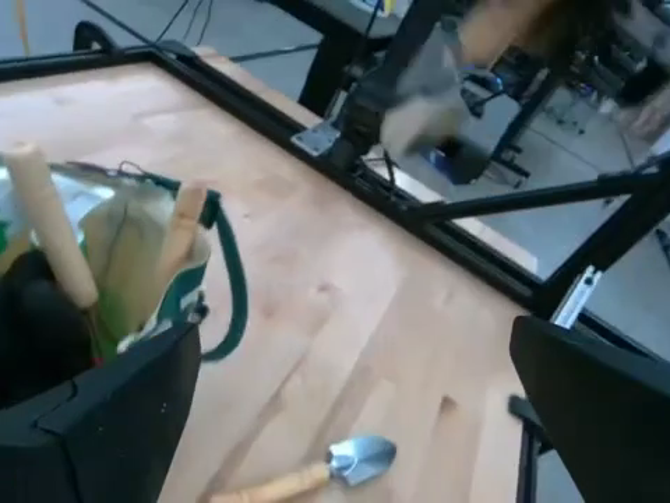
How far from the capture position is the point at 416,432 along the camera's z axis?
0.419m

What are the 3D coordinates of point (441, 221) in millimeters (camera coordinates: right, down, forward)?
(156, -44, 673)

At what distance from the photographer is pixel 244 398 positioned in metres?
0.364

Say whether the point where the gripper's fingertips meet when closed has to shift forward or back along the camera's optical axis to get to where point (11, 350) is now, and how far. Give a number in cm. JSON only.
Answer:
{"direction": "forward", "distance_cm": 7.6}

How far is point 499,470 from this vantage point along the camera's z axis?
0.430 m

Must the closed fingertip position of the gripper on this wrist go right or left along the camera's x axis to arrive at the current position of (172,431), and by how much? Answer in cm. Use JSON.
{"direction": "left", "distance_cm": 3.7}

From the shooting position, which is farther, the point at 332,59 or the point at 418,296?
the point at 332,59

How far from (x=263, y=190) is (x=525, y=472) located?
1.413 ft

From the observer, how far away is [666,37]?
0.214 meters

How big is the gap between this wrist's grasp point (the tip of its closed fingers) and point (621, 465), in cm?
5.7

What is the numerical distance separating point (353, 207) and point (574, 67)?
0.437 metres

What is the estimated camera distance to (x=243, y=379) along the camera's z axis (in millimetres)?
376

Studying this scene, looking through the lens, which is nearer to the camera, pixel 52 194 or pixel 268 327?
pixel 52 194

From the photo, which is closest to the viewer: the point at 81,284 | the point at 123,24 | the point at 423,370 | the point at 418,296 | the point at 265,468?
the point at 81,284

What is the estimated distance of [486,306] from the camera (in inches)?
24.63

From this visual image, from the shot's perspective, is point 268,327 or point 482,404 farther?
point 482,404

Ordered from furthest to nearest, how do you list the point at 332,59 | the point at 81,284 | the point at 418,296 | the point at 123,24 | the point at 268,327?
1. the point at 123,24
2. the point at 332,59
3. the point at 418,296
4. the point at 268,327
5. the point at 81,284

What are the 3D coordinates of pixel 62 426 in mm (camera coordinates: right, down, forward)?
(-37, 24, 58)

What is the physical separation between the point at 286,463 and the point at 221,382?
0.269ft

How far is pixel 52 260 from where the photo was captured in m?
0.220

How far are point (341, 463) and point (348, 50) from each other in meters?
0.838

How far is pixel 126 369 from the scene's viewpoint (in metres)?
0.076

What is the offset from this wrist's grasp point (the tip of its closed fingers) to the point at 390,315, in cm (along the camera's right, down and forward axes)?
(5.8, 5.3, 41.2)

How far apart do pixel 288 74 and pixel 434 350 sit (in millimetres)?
3229

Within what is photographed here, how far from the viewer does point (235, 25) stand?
11.863 ft

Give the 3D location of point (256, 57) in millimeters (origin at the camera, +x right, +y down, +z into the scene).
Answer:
(-592, -1444, 3354)

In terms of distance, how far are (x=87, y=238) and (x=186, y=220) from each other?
0.059m
